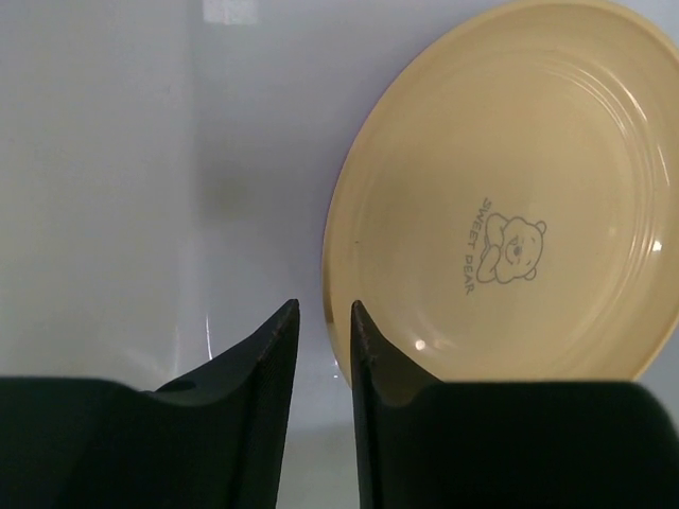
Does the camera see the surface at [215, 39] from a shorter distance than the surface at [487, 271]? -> yes
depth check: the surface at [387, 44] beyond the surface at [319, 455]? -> no
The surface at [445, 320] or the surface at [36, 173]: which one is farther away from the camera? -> the surface at [445, 320]
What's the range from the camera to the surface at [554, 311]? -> approx. 21 centimeters
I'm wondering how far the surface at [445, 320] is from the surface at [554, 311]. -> approx. 6 centimeters
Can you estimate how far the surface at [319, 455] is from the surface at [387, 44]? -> approx. 20 centimeters
